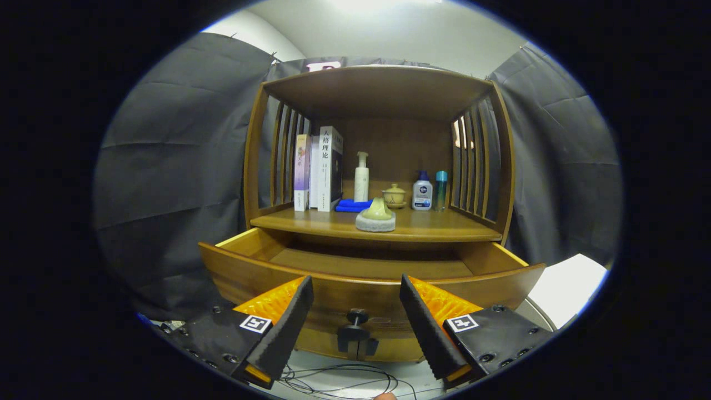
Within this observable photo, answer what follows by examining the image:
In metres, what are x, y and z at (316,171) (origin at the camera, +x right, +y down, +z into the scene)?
(-0.122, -0.117, 0.505)

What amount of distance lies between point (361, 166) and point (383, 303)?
46.7cm

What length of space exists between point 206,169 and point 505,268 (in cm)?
112.0

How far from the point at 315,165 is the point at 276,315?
47.8 cm

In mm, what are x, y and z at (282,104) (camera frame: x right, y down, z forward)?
(-216, -333, 403)

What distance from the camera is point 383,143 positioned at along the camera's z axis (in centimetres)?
61.9

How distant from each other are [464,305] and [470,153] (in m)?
0.497

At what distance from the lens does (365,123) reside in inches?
24.18

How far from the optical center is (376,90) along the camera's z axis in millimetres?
375

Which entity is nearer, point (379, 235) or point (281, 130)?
point (379, 235)

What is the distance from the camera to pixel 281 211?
0.451m

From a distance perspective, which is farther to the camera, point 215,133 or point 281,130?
point 215,133

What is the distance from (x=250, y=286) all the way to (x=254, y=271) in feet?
0.129

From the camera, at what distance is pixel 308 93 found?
376mm

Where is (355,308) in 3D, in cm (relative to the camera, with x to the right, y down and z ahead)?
(-0.3, 13.0, 17.6)

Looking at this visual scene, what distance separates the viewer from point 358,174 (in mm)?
549

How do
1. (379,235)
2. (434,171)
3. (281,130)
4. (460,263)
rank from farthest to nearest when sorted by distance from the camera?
1. (434,171)
2. (281,130)
3. (460,263)
4. (379,235)

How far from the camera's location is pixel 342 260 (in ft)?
1.371

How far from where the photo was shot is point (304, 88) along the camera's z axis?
344mm

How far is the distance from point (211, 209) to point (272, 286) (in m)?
0.767

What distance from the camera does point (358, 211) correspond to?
1.601ft

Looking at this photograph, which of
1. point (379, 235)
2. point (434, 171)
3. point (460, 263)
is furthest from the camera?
point (434, 171)

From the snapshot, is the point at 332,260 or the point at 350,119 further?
the point at 350,119
